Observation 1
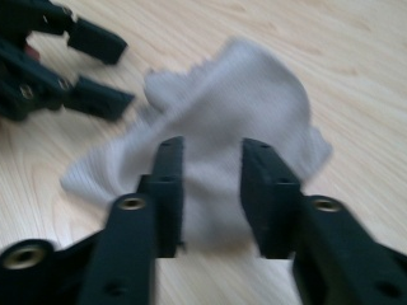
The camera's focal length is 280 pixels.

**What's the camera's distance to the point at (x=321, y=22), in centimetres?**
25.6 cm

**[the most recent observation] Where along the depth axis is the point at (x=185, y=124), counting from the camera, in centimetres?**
14.7 cm

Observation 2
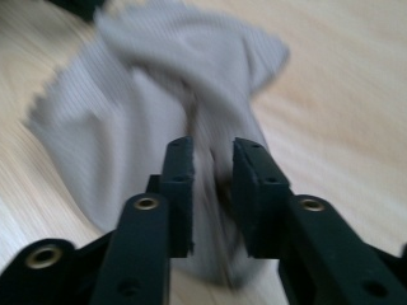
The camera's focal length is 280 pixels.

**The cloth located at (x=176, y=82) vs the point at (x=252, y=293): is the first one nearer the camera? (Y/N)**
N

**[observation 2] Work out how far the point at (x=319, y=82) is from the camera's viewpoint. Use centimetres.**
19.1 cm

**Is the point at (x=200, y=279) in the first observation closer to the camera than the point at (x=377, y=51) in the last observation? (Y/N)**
Y

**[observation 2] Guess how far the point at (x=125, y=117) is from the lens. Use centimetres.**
15.8 cm

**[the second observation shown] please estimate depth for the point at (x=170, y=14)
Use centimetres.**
19.4 cm

